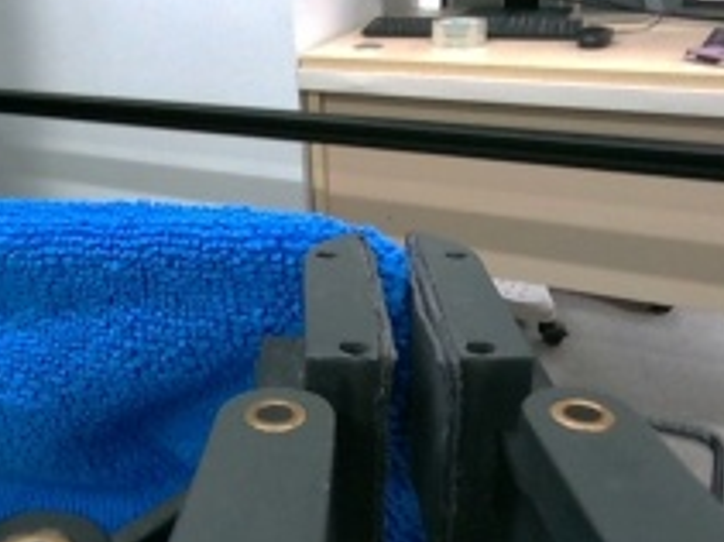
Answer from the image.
[request] Please determine whether pixel x=259, y=248 is closer to the camera than pixel x=70, y=36.
a) No b) Yes
[reply] b) Yes
[request] From this vantage point, how far off is pixel x=684, y=77?
a) 1.9 metres b) 0.7 metres c) 0.4 metres d) 1.2 metres
[reply] d) 1.2 metres
[request] What's the distance from my viewpoint to pixel x=211, y=111?
a) 0.5 metres b) 0.2 metres c) 1.2 metres
[reply] c) 1.2 metres
